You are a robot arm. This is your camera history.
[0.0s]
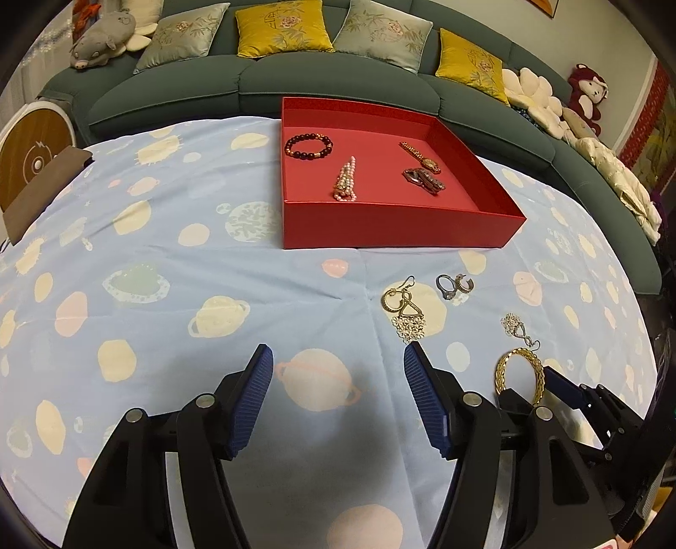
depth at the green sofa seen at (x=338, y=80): 670 millimeters
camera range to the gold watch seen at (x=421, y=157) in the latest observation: 329 millimeters
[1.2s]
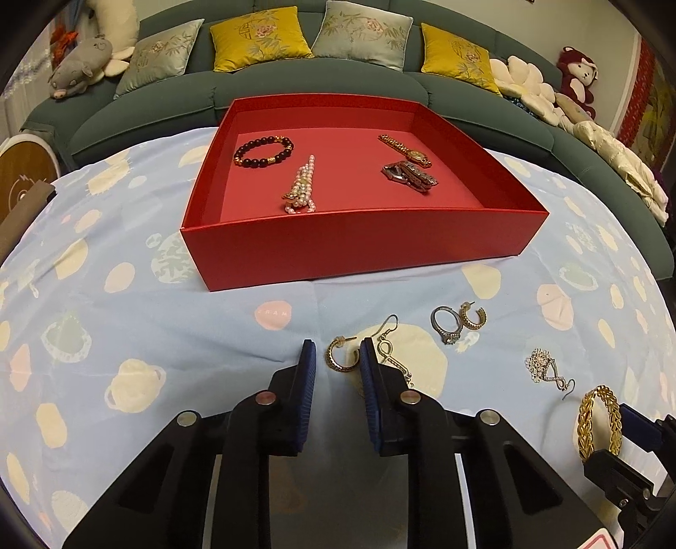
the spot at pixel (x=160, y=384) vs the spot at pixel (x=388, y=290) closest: the spot at pixel (x=160, y=384)
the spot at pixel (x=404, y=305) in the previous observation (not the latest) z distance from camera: 196 millimeters
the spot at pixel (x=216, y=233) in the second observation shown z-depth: 105 millimeters
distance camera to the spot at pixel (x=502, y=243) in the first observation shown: 250 millimeters
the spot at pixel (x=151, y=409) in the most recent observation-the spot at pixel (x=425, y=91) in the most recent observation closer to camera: the spot at pixel (x=151, y=409) in the most recent observation
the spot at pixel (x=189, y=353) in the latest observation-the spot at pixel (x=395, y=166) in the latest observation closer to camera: the spot at pixel (x=189, y=353) in the latest observation
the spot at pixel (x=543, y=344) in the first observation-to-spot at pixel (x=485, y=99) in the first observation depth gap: 613 millimeters
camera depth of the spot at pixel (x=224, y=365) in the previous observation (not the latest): 150 millimeters
